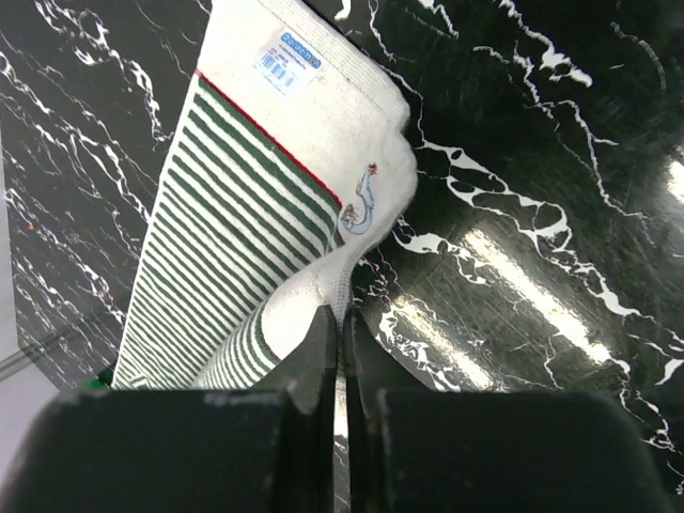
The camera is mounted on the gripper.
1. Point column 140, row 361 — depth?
60.5 cm
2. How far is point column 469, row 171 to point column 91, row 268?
52.4 cm
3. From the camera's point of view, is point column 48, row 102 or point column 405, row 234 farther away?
Point column 48, row 102
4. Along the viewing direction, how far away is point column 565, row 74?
20.0 cm
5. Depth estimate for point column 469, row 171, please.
24.5 cm
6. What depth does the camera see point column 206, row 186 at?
36.4 cm
